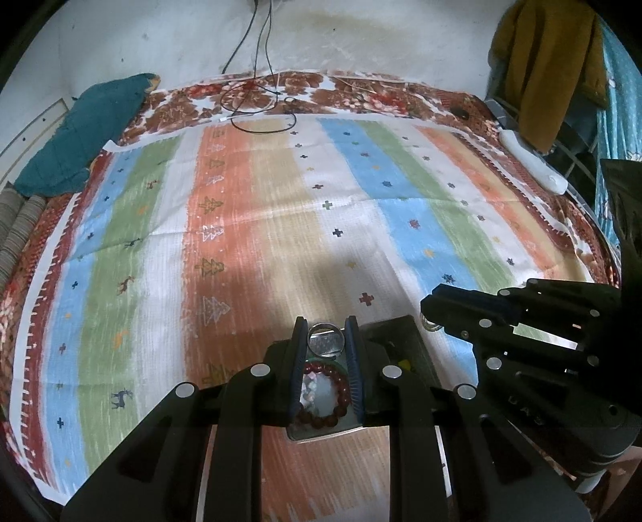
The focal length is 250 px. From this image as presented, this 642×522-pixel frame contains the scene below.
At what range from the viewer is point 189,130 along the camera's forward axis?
1.760 ft

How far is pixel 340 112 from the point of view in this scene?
681mm

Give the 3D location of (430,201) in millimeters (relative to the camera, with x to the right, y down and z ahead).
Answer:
(209, -126, 448)

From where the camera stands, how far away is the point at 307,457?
186 millimetres

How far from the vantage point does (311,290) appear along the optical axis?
1.016ft

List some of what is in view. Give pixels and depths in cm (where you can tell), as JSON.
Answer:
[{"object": "shallow metal tray", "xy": [405, 341]}, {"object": "dark red beaded bracelet", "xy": [321, 396]}, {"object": "striped woven bedspread", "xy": [241, 225], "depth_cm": 35.7}, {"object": "plain metal bangle", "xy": [326, 340]}]

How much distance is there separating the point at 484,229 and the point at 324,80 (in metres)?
0.79

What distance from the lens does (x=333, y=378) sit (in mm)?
241

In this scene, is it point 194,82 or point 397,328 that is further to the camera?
point 194,82

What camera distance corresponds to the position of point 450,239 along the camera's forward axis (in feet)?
1.30

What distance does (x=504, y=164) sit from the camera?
2.276 ft

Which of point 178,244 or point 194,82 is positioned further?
point 194,82

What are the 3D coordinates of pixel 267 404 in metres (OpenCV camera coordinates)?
(-0.018, 0.043, 0.066)

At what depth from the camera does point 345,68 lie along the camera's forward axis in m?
0.80

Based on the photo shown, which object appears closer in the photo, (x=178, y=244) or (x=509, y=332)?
(x=509, y=332)

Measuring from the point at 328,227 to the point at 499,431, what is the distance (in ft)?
1.15

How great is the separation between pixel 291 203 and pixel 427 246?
0.766 feet

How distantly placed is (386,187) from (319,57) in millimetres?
755
